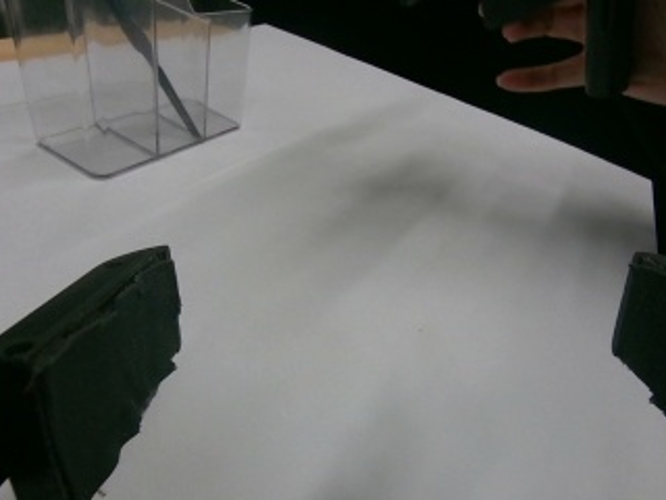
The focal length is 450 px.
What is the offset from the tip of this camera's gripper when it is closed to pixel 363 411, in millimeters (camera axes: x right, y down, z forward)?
(-2, 58, 71)

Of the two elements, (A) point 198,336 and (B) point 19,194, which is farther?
(B) point 19,194

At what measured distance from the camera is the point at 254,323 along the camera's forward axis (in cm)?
20.8

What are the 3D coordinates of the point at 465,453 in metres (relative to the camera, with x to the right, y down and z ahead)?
(0.053, 0.081, 0.178)

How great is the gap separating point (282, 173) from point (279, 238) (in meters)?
0.072

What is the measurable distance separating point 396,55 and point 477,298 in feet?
1.447

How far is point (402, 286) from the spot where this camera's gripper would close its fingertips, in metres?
0.138

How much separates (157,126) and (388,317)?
0.607 ft

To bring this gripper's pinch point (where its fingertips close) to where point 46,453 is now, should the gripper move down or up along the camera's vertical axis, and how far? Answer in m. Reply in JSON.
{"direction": "down", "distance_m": 0.017}

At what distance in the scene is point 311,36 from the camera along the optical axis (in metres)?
0.642

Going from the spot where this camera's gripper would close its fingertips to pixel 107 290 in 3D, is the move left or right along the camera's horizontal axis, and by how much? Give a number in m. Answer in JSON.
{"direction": "left", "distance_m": 0.049}

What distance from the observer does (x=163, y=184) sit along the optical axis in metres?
0.278

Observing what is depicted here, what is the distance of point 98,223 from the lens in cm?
23.9

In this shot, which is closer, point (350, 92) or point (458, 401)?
point (458, 401)

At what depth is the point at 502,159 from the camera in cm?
41.5

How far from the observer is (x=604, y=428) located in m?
0.201

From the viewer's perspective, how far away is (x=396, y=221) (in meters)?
0.298

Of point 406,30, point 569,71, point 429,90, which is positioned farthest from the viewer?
point 406,30

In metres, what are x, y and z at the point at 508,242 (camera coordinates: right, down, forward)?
(0.121, -0.005, 0.306)

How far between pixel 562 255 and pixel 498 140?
18.2 cm

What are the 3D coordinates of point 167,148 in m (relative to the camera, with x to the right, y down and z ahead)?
(-0.108, -0.066, 0.300)

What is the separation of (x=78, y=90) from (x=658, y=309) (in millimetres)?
270

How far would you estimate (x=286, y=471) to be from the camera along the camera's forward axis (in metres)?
0.159

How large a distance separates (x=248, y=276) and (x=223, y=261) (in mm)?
16

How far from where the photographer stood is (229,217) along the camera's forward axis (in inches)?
10.44

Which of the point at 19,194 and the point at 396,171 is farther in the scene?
the point at 396,171

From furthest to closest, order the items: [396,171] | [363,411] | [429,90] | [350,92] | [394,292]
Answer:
[429,90], [350,92], [396,171], [394,292], [363,411]
